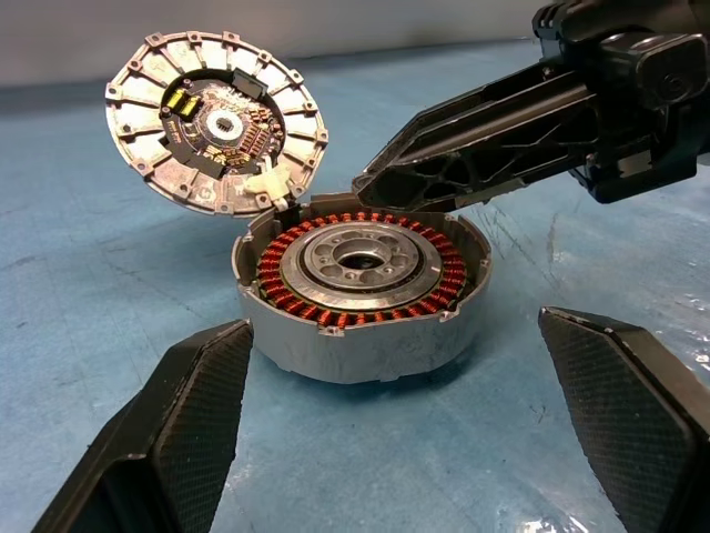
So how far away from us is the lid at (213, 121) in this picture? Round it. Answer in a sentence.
The z-distance from the camera to the lid at (213, 121) is 19cm.

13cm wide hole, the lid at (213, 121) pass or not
yes

